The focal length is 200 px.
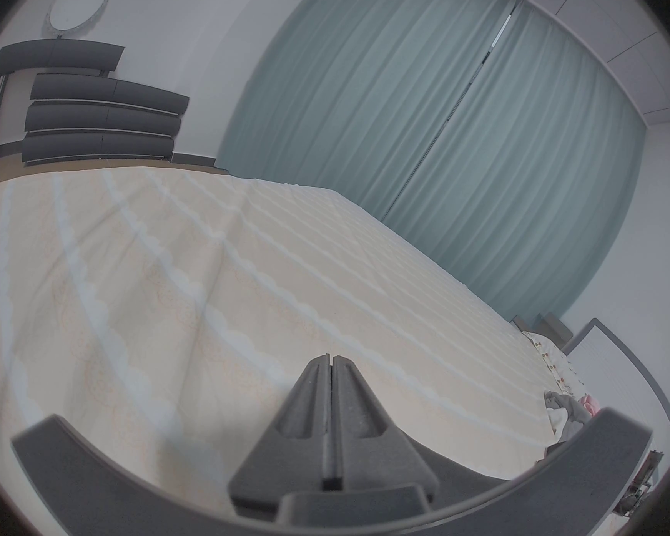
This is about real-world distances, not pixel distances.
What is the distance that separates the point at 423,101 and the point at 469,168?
537mm

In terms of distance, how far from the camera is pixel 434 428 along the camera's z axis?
15.7 centimetres

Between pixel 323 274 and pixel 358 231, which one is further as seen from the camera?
pixel 358 231

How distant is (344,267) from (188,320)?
26.2 cm

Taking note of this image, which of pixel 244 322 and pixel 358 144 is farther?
pixel 358 144

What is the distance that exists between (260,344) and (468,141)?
151.2 centimetres

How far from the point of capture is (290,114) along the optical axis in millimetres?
1316

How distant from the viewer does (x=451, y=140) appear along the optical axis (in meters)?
1.023

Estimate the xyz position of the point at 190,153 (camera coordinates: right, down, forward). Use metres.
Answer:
(-1.358, -1.063, 1.437)

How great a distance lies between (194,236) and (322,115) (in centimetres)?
151.6

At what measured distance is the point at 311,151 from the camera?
1.361 metres

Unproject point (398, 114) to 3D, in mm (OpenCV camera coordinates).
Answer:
(426, -1021, 1083)

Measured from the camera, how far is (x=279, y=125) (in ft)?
4.511

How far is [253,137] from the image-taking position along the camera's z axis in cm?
149.0

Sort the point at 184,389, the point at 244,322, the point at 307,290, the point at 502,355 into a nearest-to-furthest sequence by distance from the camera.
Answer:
the point at 184,389, the point at 244,322, the point at 307,290, the point at 502,355

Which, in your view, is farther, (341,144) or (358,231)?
(341,144)

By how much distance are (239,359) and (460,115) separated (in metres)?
1.591

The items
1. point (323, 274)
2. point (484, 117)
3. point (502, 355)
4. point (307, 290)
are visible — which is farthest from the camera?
point (484, 117)

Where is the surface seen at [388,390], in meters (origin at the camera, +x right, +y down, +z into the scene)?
(0.053, 0.121, 0.176)

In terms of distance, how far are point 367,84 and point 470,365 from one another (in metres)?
1.654

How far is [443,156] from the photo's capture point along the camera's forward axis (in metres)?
1.077

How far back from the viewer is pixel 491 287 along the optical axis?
1218mm

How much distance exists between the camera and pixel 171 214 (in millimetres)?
204
